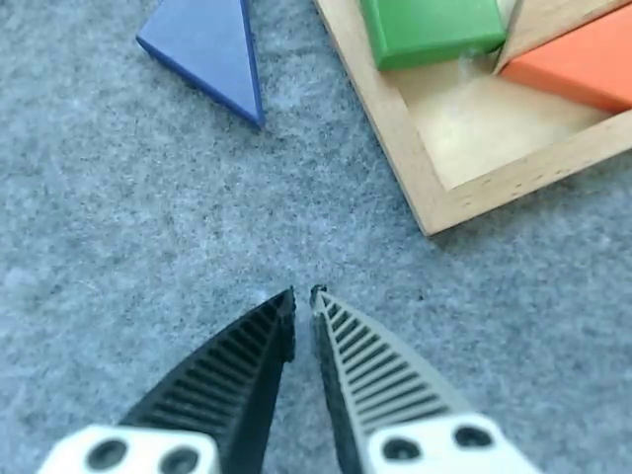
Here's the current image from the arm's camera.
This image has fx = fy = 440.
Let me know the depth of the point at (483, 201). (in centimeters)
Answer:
About 12.0 cm.
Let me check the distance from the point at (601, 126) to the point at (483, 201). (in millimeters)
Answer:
About 36 mm.
